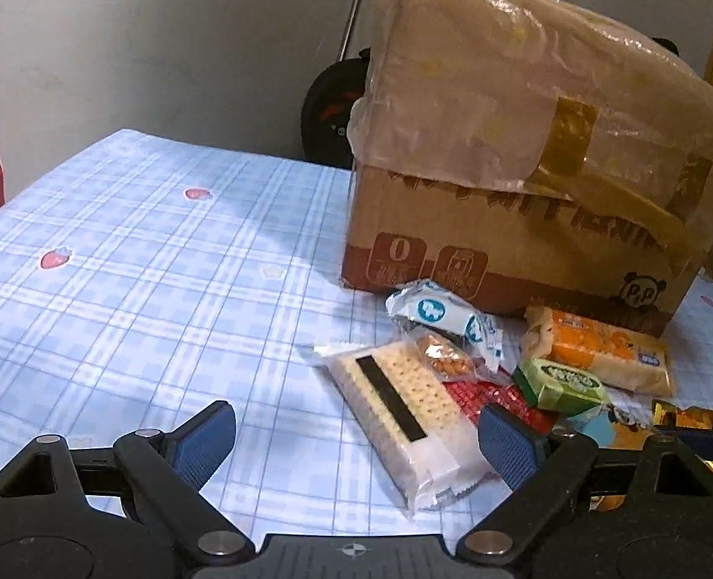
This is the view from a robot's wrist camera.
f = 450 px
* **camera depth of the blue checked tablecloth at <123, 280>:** 0.29 meters
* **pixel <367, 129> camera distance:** 0.26 meters
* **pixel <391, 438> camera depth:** 0.21 meters
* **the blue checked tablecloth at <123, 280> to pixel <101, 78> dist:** 0.94 meters
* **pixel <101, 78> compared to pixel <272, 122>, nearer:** Pixel <101, 78>
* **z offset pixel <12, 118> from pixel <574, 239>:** 0.48 meters
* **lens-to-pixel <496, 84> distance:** 0.24 meters
